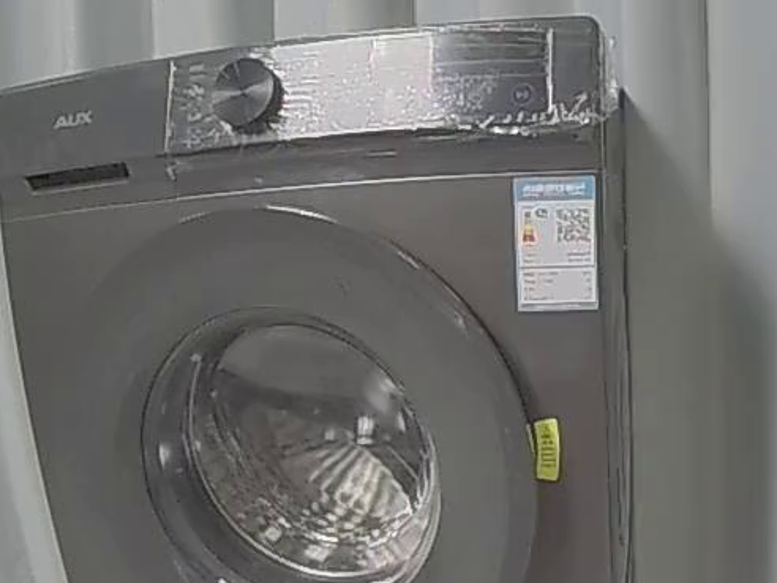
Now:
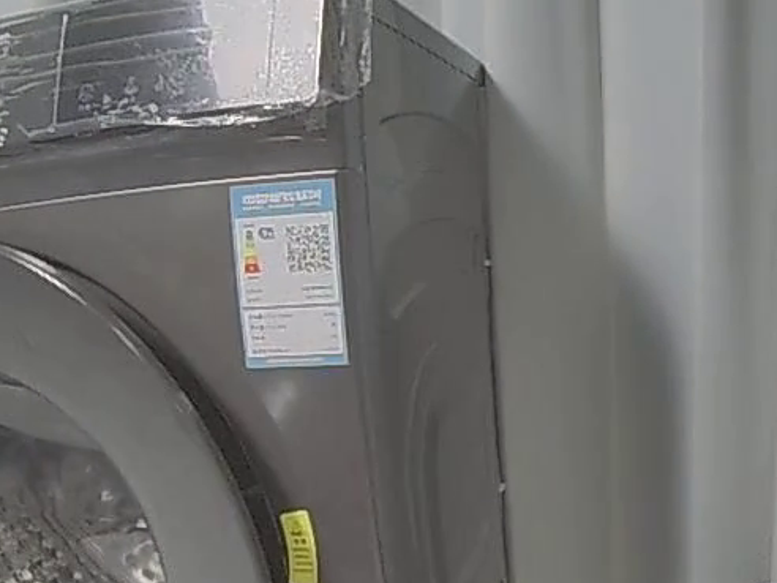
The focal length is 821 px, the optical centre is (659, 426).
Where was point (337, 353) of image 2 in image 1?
[590, 302]
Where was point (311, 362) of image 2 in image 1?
[571, 308]
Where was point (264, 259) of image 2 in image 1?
[538, 232]
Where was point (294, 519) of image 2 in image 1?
[545, 426]
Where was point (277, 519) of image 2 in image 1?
[532, 425]
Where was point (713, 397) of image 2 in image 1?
out of view
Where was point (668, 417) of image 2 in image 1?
[762, 376]
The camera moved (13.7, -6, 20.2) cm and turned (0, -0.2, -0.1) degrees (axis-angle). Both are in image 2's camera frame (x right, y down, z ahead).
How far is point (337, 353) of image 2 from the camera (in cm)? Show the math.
In image 1: (590, 302)
Lens distortion: too large to triangulate
Depth by eye: about 47.1 cm
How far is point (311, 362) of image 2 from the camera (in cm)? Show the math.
In image 1: (571, 308)
Lens distortion: too large to triangulate
Depth by eye: about 47.1 cm
